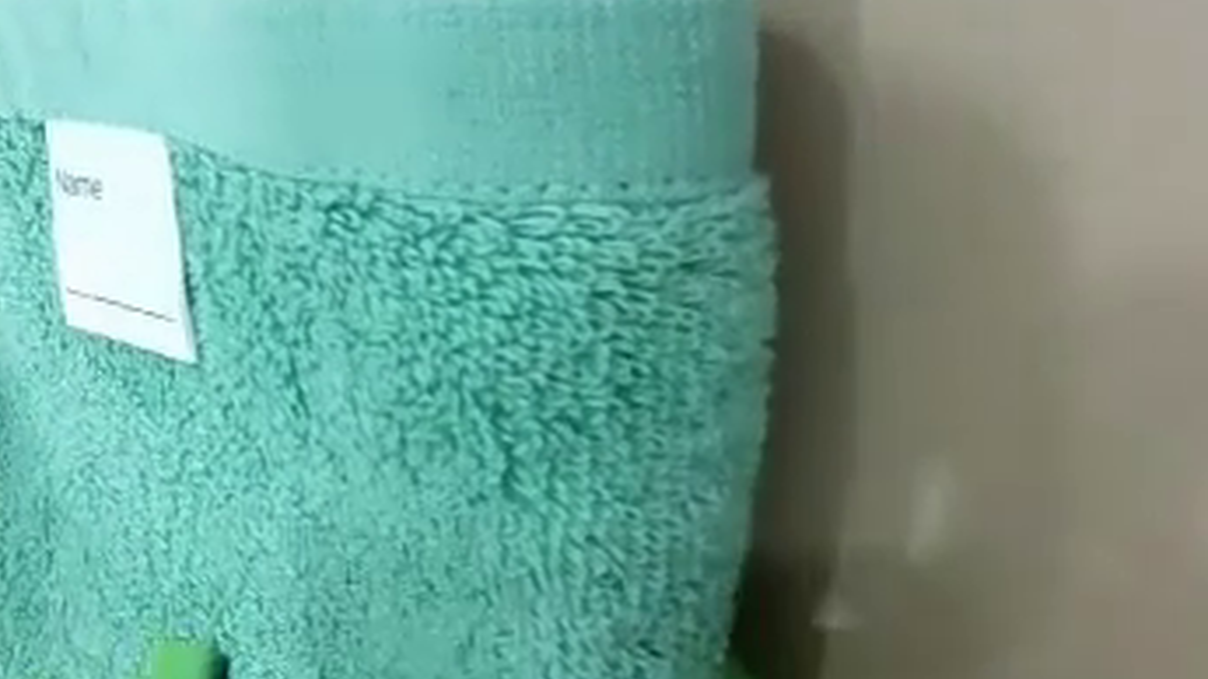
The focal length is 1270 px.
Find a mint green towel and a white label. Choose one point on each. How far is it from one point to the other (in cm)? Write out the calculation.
Mint green towel: pixel (439, 488), depth: about 12.4 cm
White label: pixel (120, 267), depth: about 15.1 cm
Gap across the image: about 4.6 cm
Depth gap = 15.1 - 12.4 = 2.7 cm
Total distance = sqrt(gap across the image^2 + depth gap^2) = sqrt(4.6^2 + 2.7^2) = 5.3 cm
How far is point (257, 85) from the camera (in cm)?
12.8
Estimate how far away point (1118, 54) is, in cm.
9.8
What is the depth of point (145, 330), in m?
0.15
